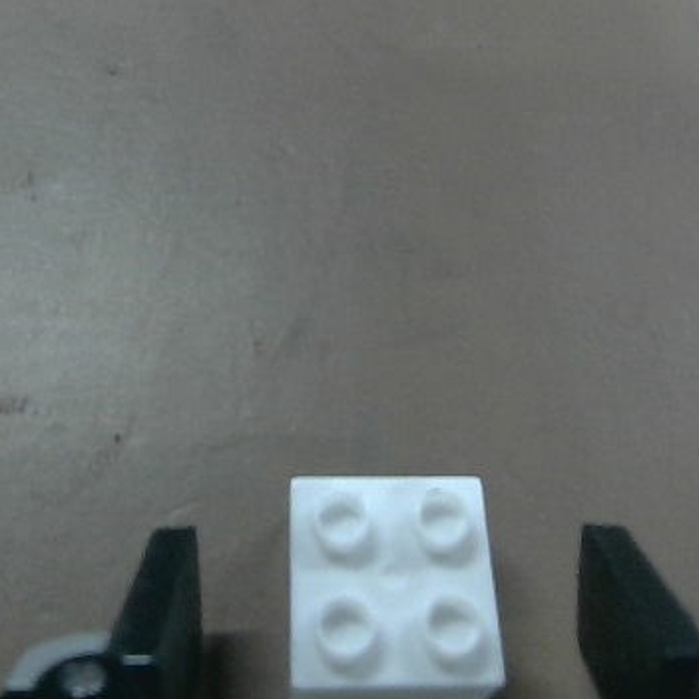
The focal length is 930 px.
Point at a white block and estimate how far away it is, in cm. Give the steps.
Pixel: (397, 628)
Edge pixels: (291, 593), (494, 593)
Size in the image = 494 − 291 = 203 px
True size ≈ 3.1 cm
Distance = focal length × true size / size in the image = 930 × 3.1 / 203 = 14.2 cm
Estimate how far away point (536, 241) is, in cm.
20.5
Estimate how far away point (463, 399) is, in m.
0.183
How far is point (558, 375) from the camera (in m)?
0.187
